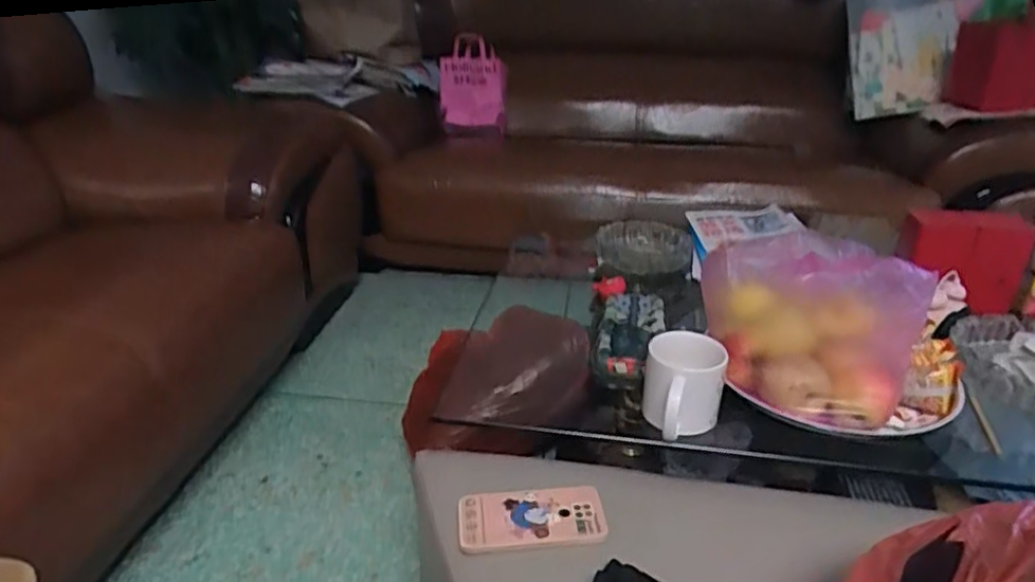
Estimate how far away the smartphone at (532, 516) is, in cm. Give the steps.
Edge pixels: (457, 525), (604, 511)
Physical size across the line of sight ≈ 15.5 cm
Apparent size = sqrt((604 - 457)^2 + (525 - 511)^2) = 148 px
Focal length ≈ 680 px
Depth = focal length * physical size / apparent size = 680 * 15.5 / 148 = 71.2 cm
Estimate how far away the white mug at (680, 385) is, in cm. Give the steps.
Edge pixels: (674, 330), (674, 441)
Physical size across the line of sight ≈ 12.6 cm
Apparent size = 441 - 330 = 111 px
Depth = focal length * physical size / apparent size = 680 * 12.6 / 111 = 77.2 cm
